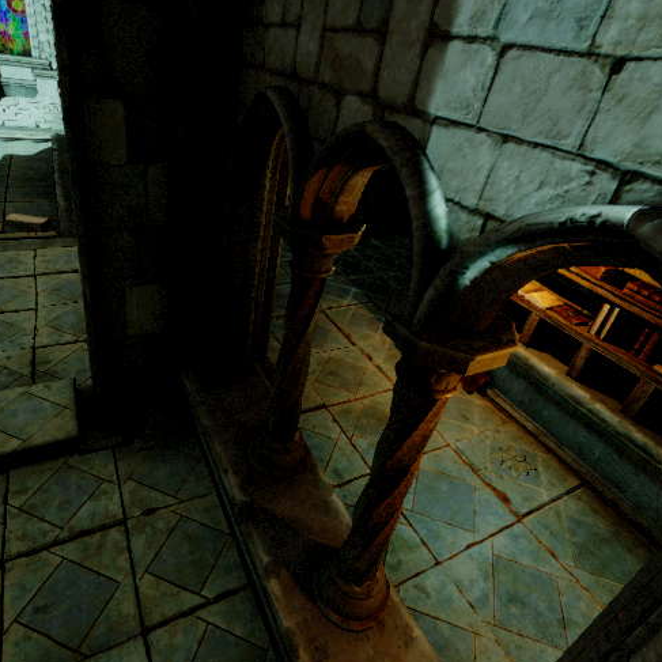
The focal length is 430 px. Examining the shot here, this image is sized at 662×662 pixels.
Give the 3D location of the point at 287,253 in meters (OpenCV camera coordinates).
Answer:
(-0.87, -1.53, 8.24)

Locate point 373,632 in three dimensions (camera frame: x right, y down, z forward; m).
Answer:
(0.20, 1.56, 2.48)

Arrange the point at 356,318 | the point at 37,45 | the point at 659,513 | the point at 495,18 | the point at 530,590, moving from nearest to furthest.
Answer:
the point at 495,18
the point at 530,590
the point at 659,513
the point at 356,318
the point at 37,45

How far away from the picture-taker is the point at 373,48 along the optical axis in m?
1.64

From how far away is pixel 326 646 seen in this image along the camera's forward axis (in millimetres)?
2378

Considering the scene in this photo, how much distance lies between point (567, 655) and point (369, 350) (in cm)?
460

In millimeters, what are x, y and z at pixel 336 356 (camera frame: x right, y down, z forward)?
(46, 301, 5761)

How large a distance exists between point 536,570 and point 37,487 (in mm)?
4098

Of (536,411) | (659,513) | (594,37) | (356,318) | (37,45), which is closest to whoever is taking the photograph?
(594,37)

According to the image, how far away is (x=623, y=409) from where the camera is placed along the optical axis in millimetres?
4432

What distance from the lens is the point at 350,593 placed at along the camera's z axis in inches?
94.7

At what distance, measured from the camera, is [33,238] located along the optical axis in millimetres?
6937

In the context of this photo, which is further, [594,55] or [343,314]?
[343,314]

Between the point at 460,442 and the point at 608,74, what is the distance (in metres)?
4.28

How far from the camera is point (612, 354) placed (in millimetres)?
4387

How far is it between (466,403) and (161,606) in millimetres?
3844

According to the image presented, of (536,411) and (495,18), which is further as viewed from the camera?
(536,411)

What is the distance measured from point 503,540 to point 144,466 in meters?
3.17

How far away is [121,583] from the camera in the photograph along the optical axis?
3.09 metres

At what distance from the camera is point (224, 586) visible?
3.21 metres

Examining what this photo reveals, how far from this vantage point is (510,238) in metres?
1.17

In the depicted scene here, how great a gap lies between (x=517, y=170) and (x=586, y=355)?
397 cm

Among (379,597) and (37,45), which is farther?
(37,45)
